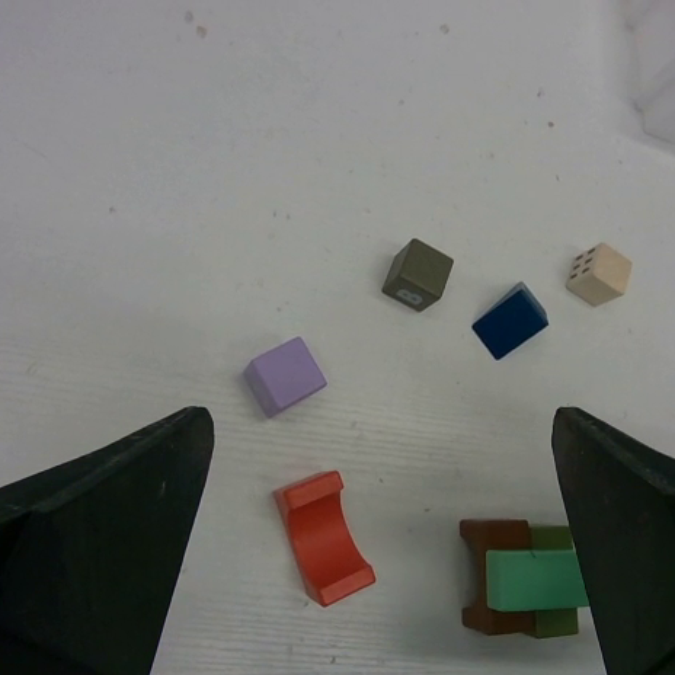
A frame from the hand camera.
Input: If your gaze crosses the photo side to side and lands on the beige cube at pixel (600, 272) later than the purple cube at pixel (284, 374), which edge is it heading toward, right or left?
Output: right
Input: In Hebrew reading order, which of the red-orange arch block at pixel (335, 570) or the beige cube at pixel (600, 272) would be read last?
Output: the red-orange arch block
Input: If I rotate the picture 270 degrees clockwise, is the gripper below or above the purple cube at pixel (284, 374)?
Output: above
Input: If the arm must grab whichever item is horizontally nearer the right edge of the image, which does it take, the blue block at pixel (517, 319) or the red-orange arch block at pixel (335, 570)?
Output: the blue block
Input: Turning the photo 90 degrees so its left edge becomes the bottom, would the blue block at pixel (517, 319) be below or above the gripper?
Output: above
